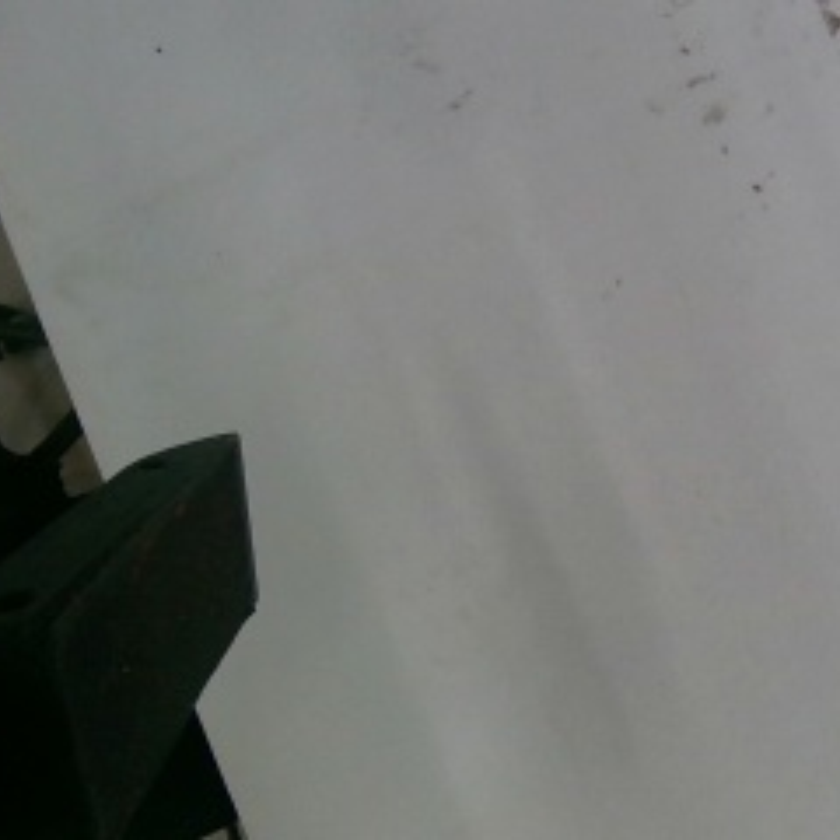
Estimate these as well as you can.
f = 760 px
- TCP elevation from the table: 88 mm
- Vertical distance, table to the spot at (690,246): 0 mm
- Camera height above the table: 200 mm
